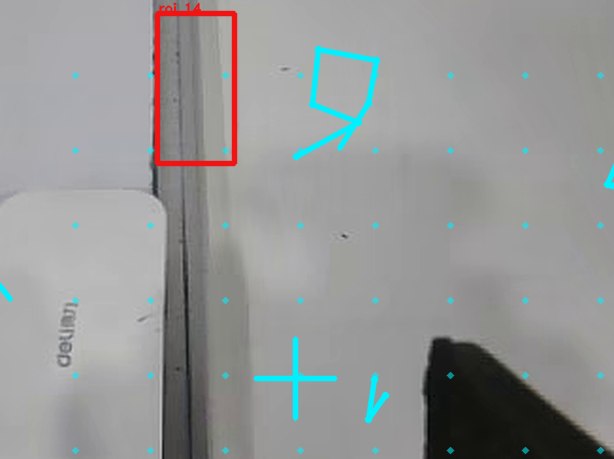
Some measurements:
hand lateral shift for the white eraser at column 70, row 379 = Left 1.6 inches
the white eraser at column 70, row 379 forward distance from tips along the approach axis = 5.6 inches
